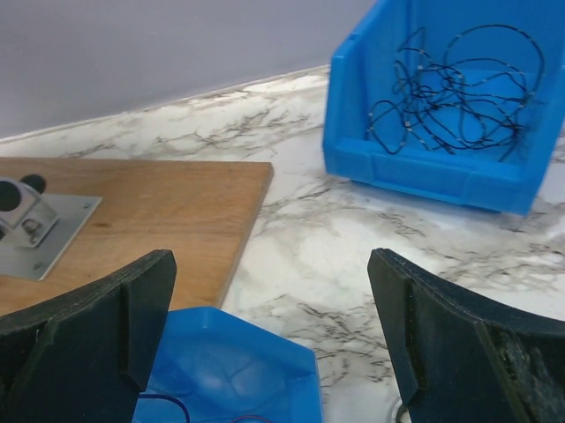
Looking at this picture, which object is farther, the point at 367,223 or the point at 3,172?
the point at 3,172

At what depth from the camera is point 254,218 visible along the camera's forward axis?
0.313 meters

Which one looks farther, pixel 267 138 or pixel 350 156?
pixel 267 138

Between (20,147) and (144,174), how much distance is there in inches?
10.97

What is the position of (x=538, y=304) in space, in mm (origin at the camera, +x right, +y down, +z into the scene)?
(162, 58, 219)

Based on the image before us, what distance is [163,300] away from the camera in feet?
0.442

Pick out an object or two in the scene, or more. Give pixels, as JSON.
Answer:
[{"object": "cables", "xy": [460, 97]}]

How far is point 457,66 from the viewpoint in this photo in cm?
38.7

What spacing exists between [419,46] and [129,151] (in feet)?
1.223

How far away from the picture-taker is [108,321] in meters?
0.094

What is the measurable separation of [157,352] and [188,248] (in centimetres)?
16.5

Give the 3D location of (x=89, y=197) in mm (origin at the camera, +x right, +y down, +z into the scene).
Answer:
(-208, -17, 366)

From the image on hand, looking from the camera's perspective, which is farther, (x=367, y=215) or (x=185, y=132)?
(x=185, y=132)

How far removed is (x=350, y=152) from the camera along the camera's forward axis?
0.887 ft

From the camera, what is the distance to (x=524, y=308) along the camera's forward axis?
219mm

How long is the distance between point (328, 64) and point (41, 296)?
43.4cm

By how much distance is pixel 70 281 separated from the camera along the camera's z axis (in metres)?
0.297

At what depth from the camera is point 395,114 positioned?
353 millimetres
